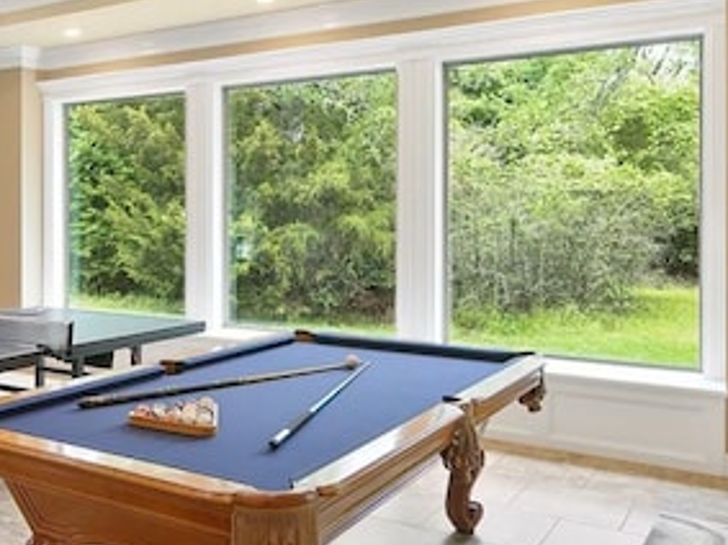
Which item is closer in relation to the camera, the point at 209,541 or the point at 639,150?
the point at 209,541

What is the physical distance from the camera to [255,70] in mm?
6862

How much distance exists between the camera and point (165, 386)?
318 centimetres

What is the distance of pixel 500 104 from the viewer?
6.14 m

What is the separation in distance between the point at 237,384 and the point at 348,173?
354 centimetres

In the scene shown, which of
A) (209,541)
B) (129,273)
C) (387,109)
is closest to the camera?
(209,541)

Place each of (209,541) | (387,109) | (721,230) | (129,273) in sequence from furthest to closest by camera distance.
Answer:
(129,273) → (387,109) → (721,230) → (209,541)

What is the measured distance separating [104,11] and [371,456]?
4993 mm

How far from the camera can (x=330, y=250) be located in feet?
21.9

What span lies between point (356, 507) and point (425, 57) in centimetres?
449

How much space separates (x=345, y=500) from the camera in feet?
6.97

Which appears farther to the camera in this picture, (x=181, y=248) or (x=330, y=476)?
(x=181, y=248)

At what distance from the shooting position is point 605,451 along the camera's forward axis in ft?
18.0

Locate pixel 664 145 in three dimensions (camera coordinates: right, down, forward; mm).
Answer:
(1741, -733, 5757)

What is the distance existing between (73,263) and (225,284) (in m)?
1.81

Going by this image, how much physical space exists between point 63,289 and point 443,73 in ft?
12.9

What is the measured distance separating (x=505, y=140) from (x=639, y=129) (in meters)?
0.80

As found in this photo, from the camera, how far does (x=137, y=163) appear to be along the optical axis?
298 inches

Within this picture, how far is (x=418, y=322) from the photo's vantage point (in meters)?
6.19

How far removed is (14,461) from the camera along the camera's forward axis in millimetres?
2209

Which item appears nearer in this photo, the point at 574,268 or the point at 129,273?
the point at 574,268

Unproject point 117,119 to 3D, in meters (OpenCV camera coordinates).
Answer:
(-2.21, -1.37, 7.65)

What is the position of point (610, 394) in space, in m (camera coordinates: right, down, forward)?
(1.43, 0.75, 5.50)
